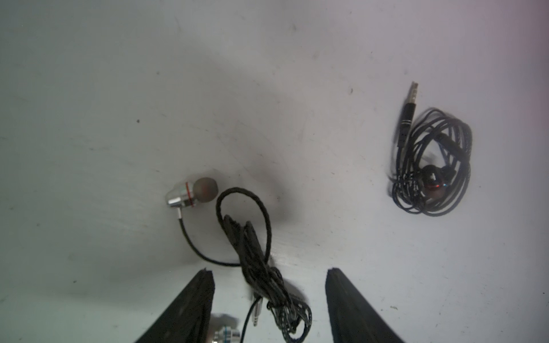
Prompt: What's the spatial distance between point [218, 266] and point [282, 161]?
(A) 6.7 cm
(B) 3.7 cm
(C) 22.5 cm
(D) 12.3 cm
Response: (A)

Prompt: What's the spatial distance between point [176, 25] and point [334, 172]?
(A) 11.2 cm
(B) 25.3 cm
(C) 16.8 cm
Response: (A)

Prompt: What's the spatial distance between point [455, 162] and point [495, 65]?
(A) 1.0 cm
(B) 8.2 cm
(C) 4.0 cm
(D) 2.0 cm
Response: (B)

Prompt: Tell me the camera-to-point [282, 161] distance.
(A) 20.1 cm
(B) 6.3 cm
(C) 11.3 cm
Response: (C)

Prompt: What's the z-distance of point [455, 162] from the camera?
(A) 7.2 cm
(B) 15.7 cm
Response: (B)

